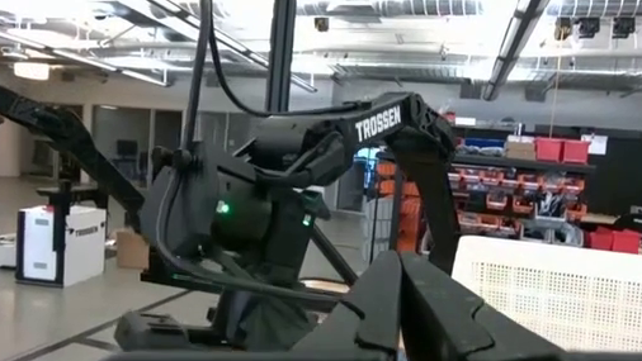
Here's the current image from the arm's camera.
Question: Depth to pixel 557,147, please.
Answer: 203 centimetres from the camera.

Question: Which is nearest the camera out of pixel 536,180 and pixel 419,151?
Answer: Pixel 419,151 is closer.

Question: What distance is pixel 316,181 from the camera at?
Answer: I'd say 34 centimetres.

